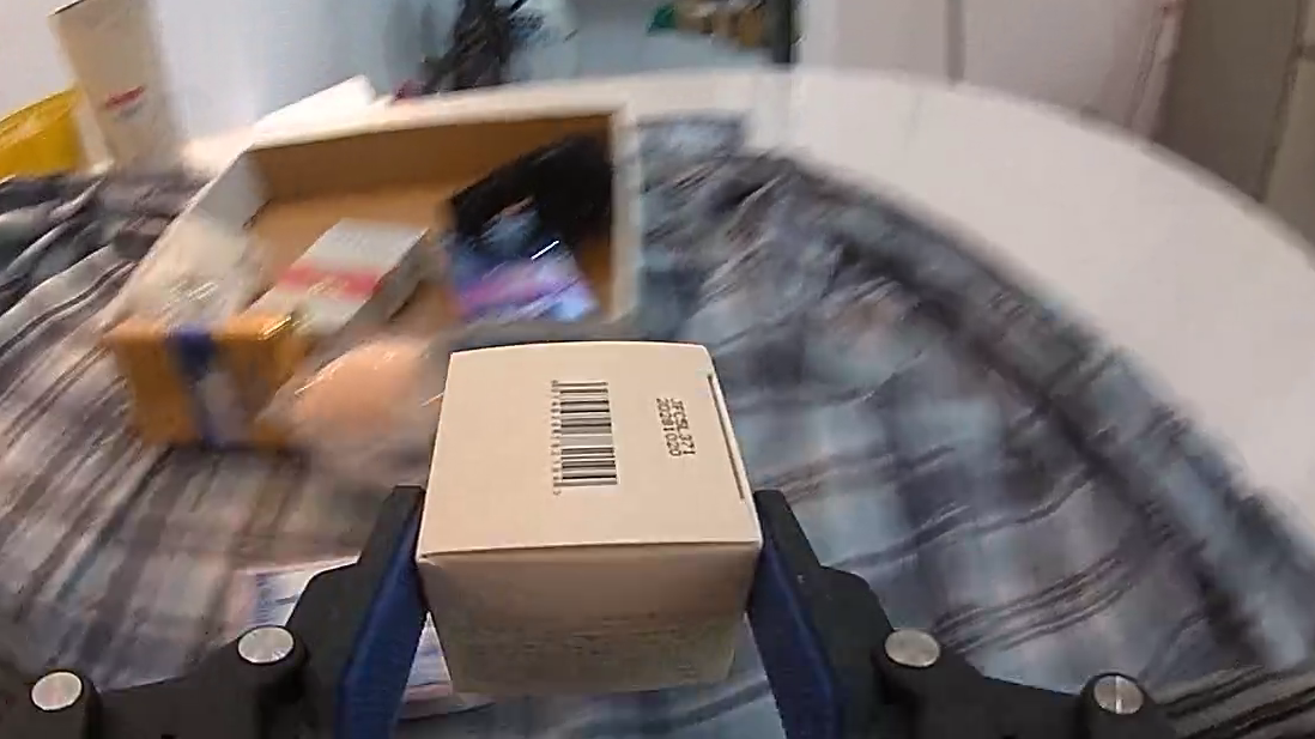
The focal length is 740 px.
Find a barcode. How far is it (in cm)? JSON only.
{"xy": [579, 405], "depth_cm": 12.5}
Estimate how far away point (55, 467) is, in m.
0.27
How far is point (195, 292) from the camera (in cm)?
30.7
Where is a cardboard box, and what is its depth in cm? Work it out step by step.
Position in the image: (592, 534)
Opposite edges: (422, 523), (755, 512)
Span in pixels = sqrt((755 - 422)**2 + (523 - 512)**2) = 333 px
Real span ~ 4.9 cm
Distance from the camera = focal length * real span / span in pixels = 740 * 4.9 / 333 = 10.9 cm
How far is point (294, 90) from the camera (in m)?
1.63
